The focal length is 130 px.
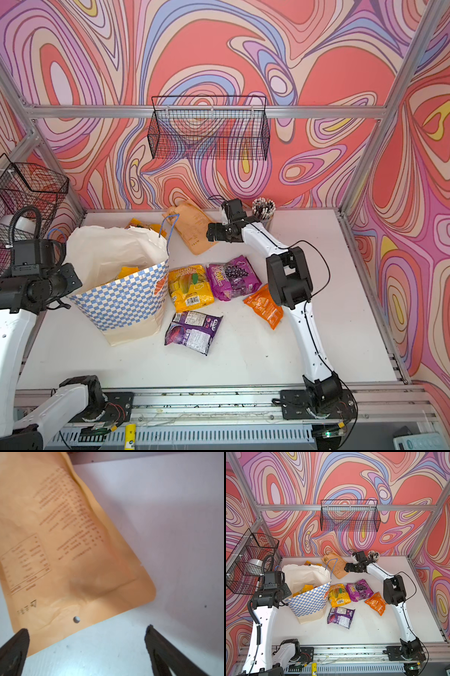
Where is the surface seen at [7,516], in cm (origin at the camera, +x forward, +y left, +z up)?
(14.2, 13.8, 6.0)

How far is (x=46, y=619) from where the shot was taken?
0.452ft

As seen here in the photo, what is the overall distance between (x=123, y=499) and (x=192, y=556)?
0.296ft

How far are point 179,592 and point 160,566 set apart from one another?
0.087 ft

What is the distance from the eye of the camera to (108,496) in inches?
6.20

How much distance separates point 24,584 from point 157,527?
0.16 m

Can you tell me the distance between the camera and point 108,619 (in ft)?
0.45

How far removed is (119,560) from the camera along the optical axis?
0.425ft

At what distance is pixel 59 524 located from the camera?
0.14 m

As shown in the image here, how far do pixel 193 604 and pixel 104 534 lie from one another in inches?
3.90

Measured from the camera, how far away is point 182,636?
0.408 ft

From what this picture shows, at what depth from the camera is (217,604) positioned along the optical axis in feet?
0.41

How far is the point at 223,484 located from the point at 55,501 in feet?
0.54

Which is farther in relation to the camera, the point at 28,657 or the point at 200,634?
the point at 28,657

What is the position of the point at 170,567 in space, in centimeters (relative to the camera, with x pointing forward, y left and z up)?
(13.4, -5.3, -0.3)

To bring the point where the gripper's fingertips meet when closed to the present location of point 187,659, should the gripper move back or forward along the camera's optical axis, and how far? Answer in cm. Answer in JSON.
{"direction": "back", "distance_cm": 1.9}

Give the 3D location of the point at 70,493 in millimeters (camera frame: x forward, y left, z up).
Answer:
(134, 47, 75)

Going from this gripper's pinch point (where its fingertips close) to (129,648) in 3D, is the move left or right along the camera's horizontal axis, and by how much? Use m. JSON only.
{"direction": "right", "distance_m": 0.038}

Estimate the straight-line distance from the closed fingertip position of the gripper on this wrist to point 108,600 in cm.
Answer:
4.5

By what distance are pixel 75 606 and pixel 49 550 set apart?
0.221 ft

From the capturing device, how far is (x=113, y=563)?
129mm

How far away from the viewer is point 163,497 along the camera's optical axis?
14.5cm

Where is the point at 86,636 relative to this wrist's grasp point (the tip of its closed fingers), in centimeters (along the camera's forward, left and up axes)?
(4.5, 0.7, -2.5)
